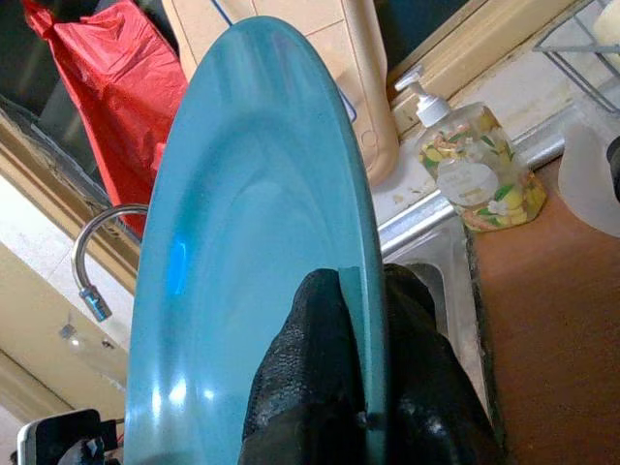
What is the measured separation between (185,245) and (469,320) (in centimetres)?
24.3

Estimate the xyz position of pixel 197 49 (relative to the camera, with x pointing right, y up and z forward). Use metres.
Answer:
(-0.157, 0.253, 0.545)

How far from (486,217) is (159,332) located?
32.7 cm

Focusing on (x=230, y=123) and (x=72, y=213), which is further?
(x=72, y=213)

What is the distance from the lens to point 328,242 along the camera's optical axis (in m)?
0.11

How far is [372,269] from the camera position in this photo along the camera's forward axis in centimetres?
6.3

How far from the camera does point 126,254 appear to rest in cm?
81.2

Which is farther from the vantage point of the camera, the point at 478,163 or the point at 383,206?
the point at 383,206

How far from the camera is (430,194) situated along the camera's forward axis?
530 millimetres

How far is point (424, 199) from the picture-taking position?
0.53 metres

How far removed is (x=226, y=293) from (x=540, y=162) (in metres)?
0.40

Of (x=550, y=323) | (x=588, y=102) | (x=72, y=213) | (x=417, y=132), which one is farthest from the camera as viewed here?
(x=72, y=213)

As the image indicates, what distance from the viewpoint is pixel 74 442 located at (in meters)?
0.28

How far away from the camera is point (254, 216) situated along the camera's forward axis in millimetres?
167

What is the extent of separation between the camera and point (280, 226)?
0.481 feet

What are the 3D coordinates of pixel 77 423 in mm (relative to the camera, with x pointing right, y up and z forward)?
(-167, -140, 282)

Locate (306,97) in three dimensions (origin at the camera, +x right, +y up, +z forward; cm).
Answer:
(-0.1, 3.3, 9.6)

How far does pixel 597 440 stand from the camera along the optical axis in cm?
20.2

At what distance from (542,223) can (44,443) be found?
1.438ft

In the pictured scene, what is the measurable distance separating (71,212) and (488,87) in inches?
30.16

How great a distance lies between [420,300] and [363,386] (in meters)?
0.03

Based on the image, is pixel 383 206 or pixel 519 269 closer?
pixel 519 269

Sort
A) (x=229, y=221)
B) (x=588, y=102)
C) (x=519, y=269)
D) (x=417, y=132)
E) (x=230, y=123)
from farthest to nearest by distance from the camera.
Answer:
1. (x=417, y=132)
2. (x=588, y=102)
3. (x=519, y=269)
4. (x=229, y=221)
5. (x=230, y=123)
